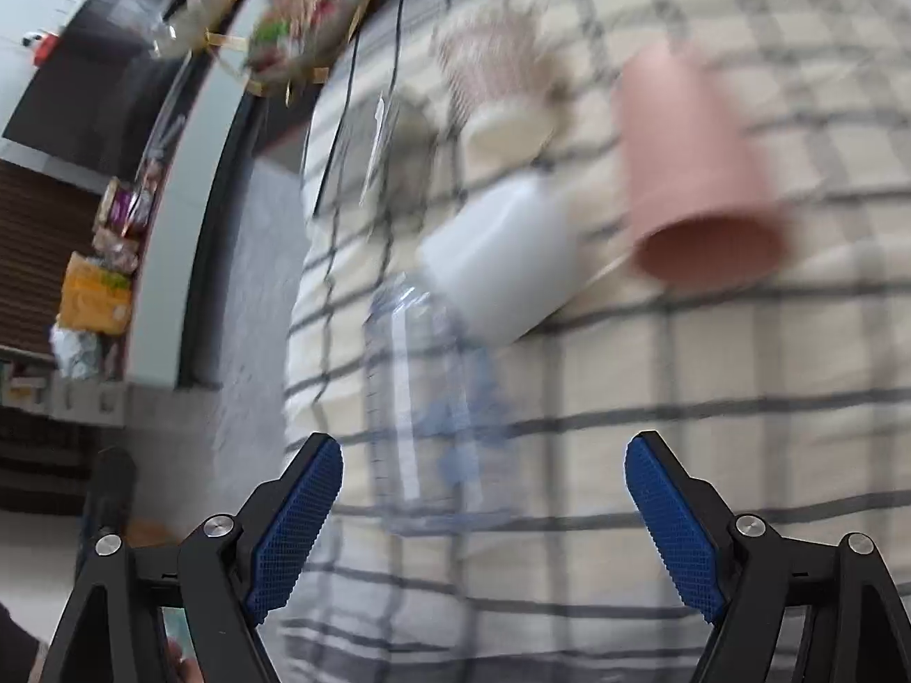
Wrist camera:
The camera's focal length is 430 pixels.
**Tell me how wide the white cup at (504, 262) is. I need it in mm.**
Approximately 67 mm.

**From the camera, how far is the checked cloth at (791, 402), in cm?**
The camera is 15.8 cm from the checked cloth at (791, 402).

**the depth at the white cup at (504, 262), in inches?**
It's roughly 7.1 in from the lens.

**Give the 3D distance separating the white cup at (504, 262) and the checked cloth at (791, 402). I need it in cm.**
It comes to 14.8 cm.

